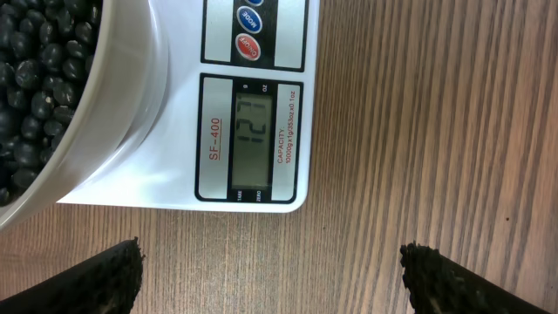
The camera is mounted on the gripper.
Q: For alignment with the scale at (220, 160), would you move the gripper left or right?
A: Left
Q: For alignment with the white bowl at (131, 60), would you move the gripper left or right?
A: Left
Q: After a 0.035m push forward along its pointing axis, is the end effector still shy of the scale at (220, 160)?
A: Yes
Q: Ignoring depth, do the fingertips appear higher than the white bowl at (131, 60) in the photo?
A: No
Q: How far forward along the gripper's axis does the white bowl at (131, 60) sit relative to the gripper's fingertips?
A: 1.9cm
